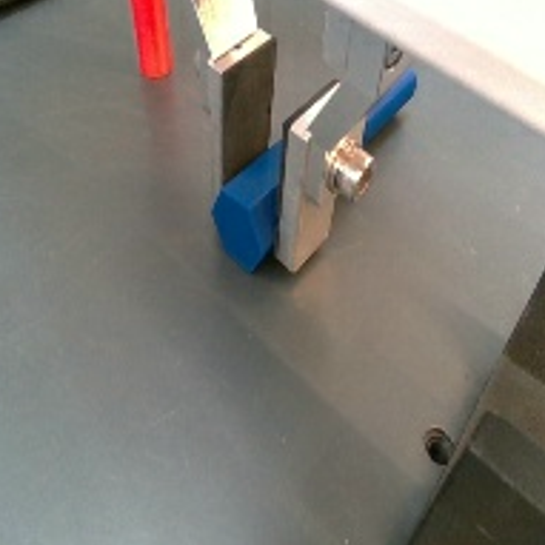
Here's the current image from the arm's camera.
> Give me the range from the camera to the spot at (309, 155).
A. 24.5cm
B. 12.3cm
B
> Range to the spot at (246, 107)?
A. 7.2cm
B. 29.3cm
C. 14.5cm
C
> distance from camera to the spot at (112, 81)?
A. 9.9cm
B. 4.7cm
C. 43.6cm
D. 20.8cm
D
